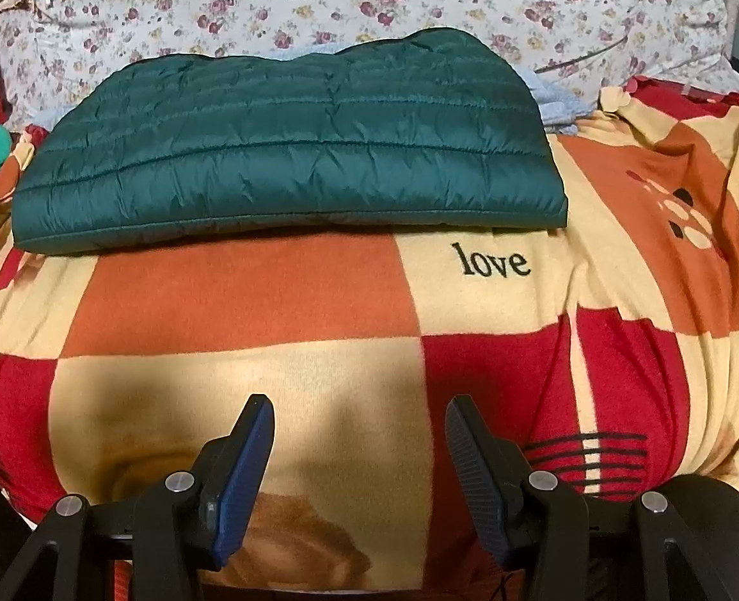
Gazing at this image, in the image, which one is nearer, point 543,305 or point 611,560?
point 611,560

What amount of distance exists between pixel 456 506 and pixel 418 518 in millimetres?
21

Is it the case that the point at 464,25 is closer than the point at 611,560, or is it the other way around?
the point at 611,560

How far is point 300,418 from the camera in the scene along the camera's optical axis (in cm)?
20.5

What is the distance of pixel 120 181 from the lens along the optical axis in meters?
0.235

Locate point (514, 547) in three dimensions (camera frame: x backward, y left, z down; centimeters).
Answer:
(-6.2, -2.9, 4.8)

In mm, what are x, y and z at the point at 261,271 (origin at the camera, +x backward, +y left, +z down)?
(-262, 73, -20)

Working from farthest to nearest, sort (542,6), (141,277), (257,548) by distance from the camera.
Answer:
(542,6) > (141,277) > (257,548)

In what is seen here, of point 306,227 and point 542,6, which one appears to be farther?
point 542,6

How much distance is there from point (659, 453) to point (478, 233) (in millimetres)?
199

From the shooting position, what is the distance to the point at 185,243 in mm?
281

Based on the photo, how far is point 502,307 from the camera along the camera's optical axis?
23.6 centimetres

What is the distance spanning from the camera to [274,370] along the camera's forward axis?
22.0cm

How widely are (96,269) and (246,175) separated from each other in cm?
16.5

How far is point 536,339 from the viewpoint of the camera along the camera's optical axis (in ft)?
0.722

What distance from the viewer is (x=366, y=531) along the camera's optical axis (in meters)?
0.194

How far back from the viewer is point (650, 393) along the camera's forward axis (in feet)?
0.659

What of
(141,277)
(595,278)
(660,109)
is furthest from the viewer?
(660,109)

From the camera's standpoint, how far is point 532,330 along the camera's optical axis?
22.4 centimetres

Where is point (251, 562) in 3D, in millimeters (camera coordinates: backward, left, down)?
(-208, 75, 171)

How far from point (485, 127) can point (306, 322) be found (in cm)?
18.1

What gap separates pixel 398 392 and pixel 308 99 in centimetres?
20.5

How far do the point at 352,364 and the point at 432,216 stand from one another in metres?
0.108
